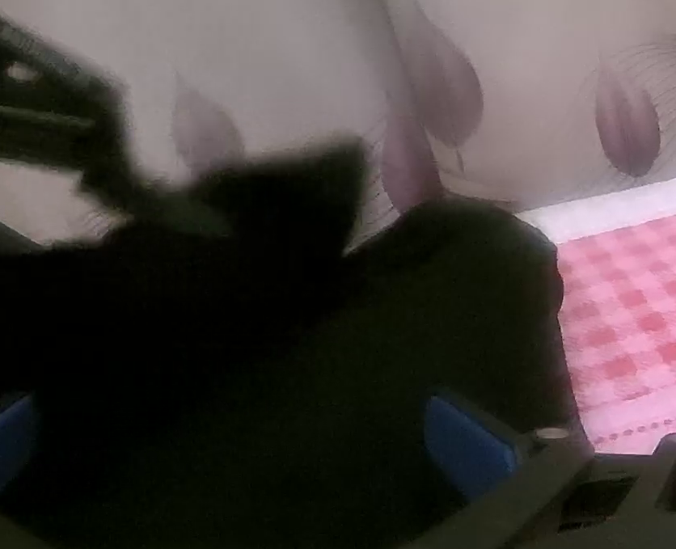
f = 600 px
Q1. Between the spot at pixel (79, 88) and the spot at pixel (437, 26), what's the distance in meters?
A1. 0.266

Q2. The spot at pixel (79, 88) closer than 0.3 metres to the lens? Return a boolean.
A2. True

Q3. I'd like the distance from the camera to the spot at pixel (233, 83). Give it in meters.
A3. 0.433

